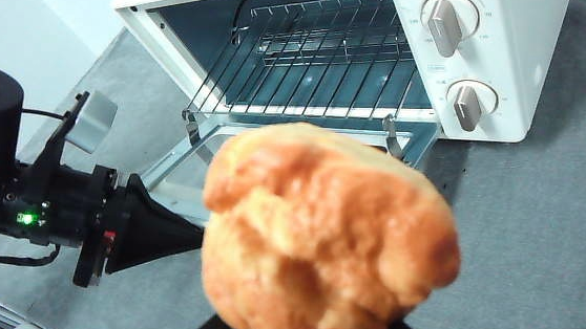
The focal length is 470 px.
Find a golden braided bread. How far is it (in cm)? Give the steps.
Position in the image: (325, 245)
Endpoints: (210, 169), (410, 308)
Apparent size = √((410 - 210)² + (308 - 169)²) = 244 px
Actual size ≈ 4.5 cm
Distance from the camera = focal length × actual size / apparent size = 470 × 4.5 / 244 = 8.7 cm
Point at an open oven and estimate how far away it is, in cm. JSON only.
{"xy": [514, 47], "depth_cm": 31.0}
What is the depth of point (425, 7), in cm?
30.3
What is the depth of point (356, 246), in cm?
8.2
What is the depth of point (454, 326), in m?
0.345
